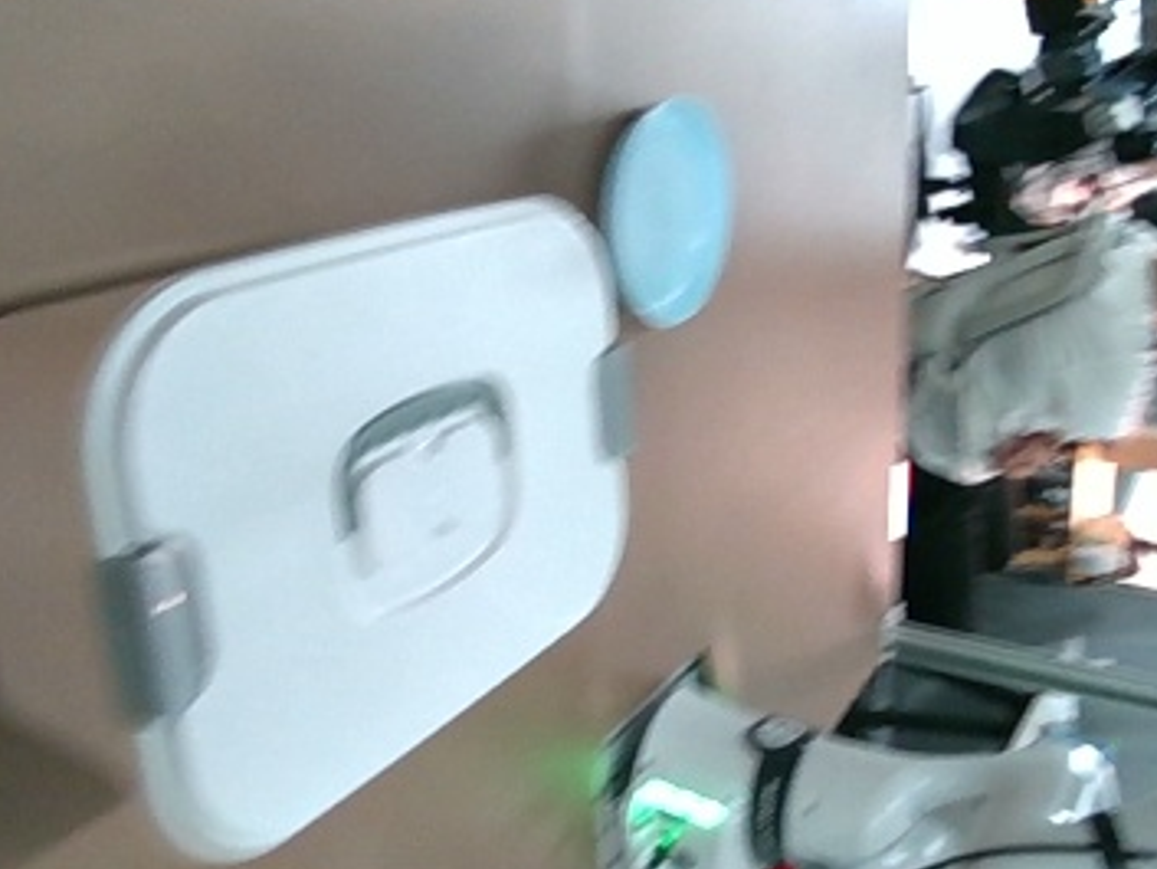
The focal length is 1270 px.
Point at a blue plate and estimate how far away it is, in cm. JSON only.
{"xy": [670, 168], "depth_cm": 103.1}
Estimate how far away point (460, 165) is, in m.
0.823
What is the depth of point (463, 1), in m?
0.806
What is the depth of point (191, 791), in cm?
49.0
